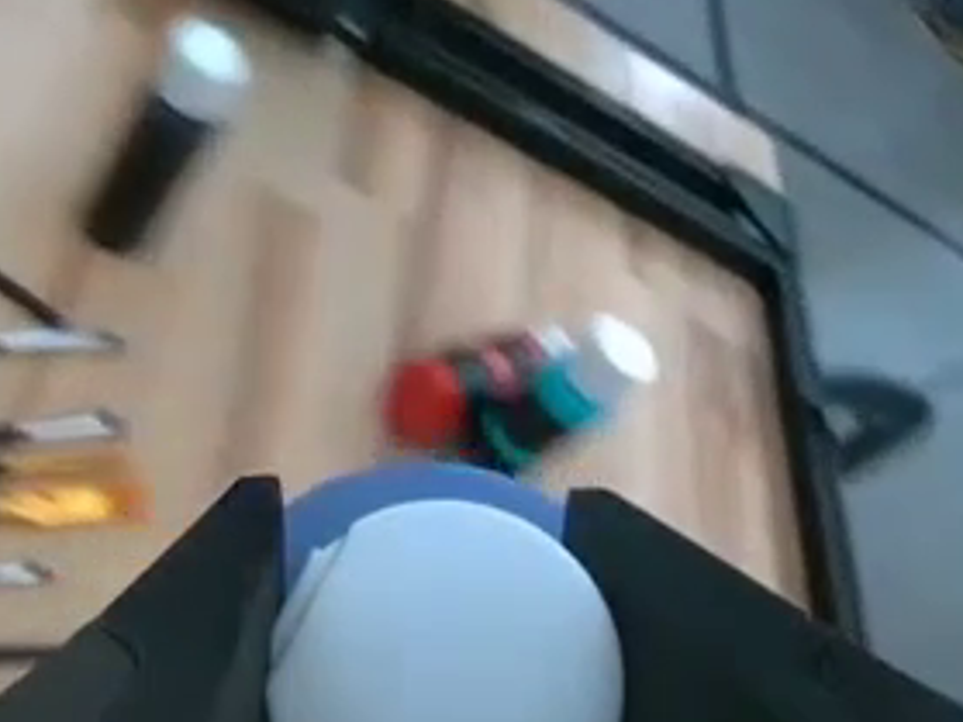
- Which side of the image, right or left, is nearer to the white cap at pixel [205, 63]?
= left
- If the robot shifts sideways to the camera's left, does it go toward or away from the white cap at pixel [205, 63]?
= toward
